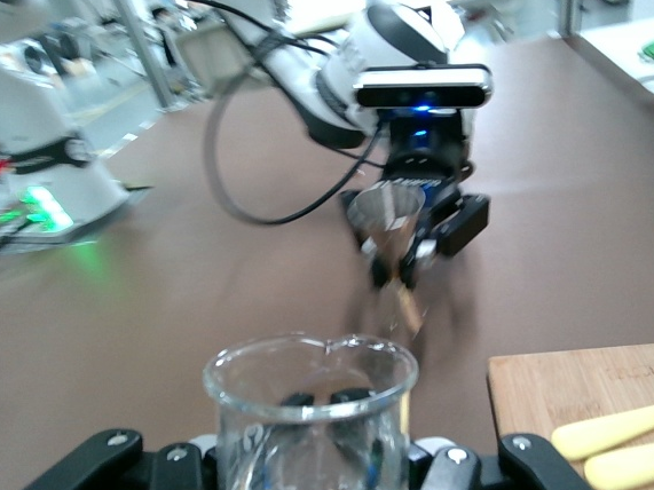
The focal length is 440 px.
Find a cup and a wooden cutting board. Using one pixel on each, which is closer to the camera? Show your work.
Cup: at (314, 440), depth ≈ 11.2 cm
Wooden cutting board: at (543, 393), depth ≈ 32.8 cm
Compare the depths: 11.2 < 32.8
Closer: cup
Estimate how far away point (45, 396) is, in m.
0.461
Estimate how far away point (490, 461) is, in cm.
11.1
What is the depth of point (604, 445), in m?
0.282
